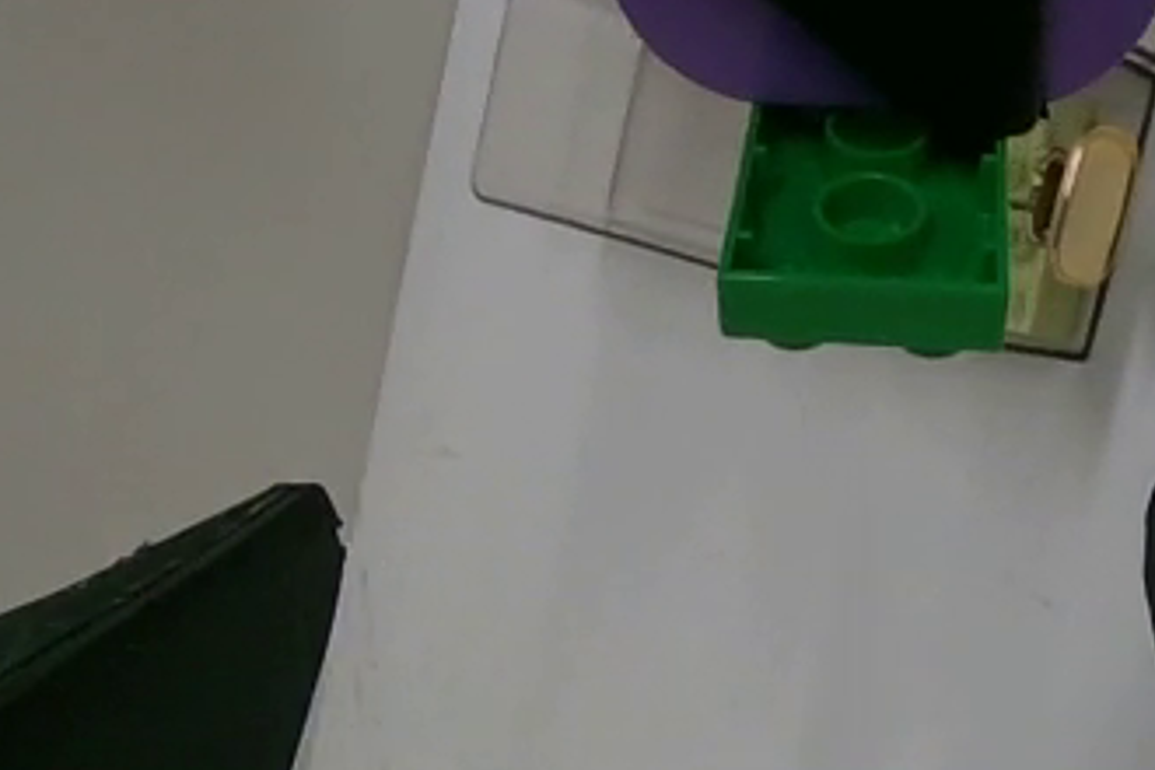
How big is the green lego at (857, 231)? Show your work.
True size ~ 3.1 cm
Edge pixels: (730, 222), (1005, 242)
Size in the image = sqrt((1005 - 730)**2 + (242 - 222)**2) = 276 px
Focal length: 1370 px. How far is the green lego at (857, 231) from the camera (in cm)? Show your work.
Depth = focal length * true size / size in the image = 1370 * 3.1 / 276 = 15.4 cm
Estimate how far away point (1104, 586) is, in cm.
35.8
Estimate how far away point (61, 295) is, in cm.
52.7
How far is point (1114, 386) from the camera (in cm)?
36.1
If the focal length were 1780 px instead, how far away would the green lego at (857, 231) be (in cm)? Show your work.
Depth = focal length * true size / size in the image = 1780 * 3.1 / 276 = 20.0 cm
